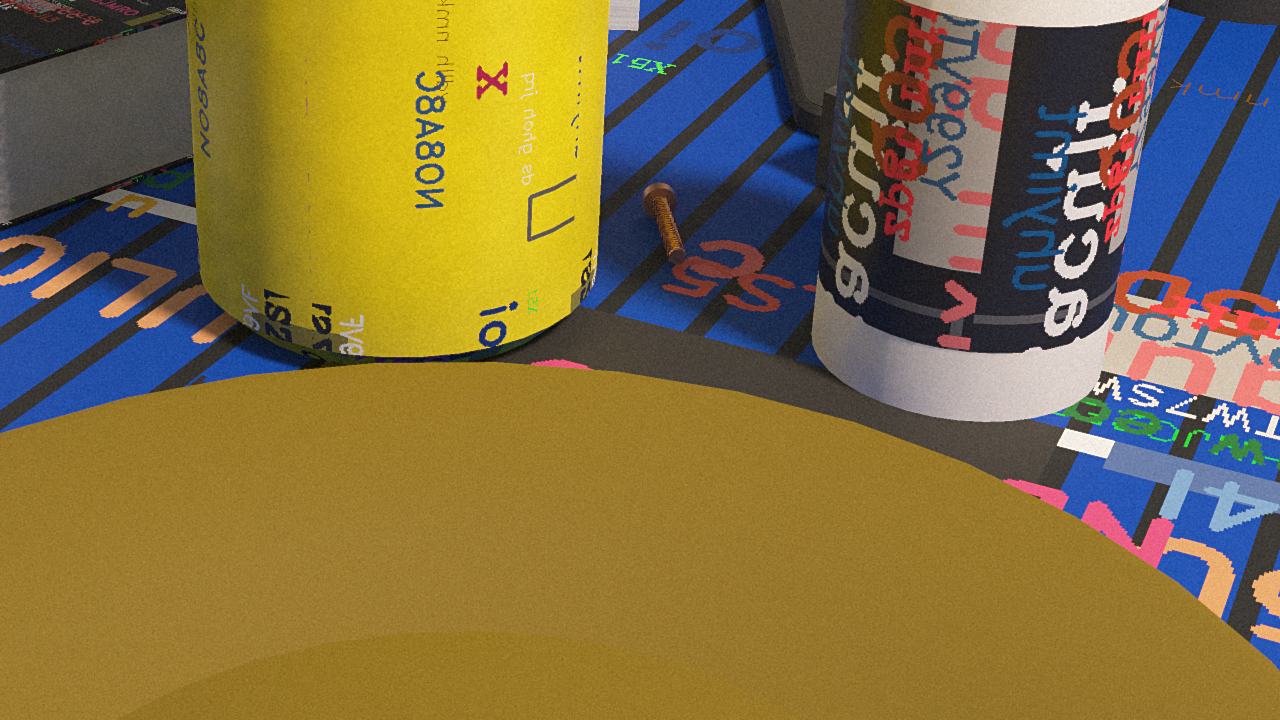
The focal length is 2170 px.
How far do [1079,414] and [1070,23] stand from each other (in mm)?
82

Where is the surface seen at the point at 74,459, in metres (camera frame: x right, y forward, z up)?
(-0.091, 0.348, -0.016)

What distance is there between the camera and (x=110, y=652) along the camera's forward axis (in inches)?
12.84

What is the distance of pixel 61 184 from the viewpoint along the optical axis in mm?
473

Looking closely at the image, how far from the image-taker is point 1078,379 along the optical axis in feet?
1.38

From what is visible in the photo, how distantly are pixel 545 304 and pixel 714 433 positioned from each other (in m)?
0.07

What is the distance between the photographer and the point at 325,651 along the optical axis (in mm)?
335

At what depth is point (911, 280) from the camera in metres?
0.41

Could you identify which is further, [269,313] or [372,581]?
[269,313]

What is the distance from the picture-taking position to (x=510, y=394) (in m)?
0.37

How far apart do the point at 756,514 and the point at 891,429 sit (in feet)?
0.21

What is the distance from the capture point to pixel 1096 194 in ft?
1.30

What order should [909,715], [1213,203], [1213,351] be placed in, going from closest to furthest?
[909,715], [1213,351], [1213,203]

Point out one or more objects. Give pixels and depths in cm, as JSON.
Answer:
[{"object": "bolt", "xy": [662, 211], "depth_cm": 47.6}]

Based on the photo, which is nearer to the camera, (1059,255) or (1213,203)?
(1059,255)

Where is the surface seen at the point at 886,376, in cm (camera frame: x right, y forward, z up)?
(4.7, 41.6, -0.3)

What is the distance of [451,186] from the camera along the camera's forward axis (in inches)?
15.64

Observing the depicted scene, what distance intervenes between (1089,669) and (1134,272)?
173 millimetres
